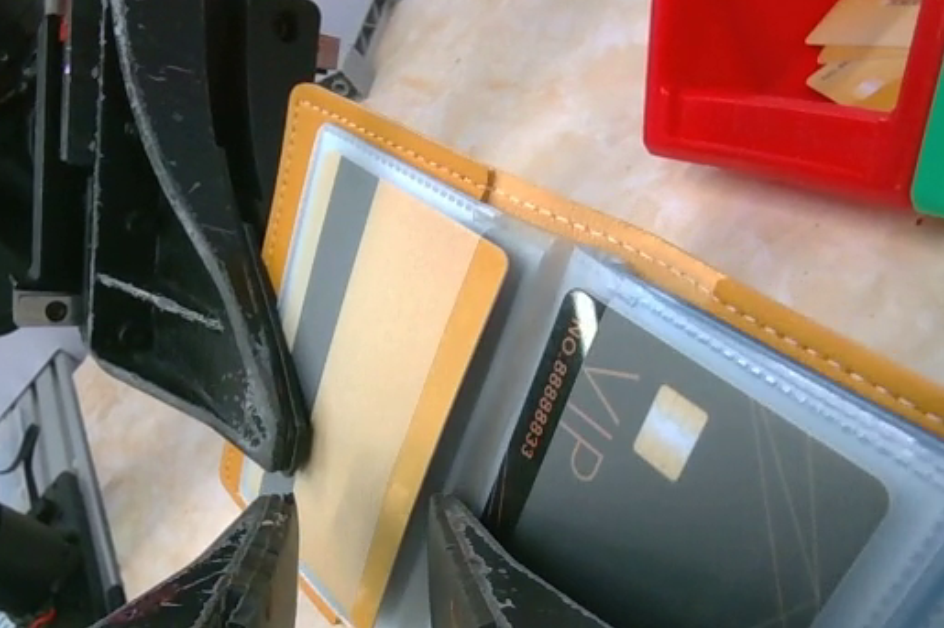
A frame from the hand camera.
Looking at this photo directly, which side of the picture is the dark card at <684, 511> on, right or left?
[A] right
[B] left
[A] right
Is it true that the dark card at <684, 511> is anywhere but the right half of the image?
[A] no
[B] yes
[A] no
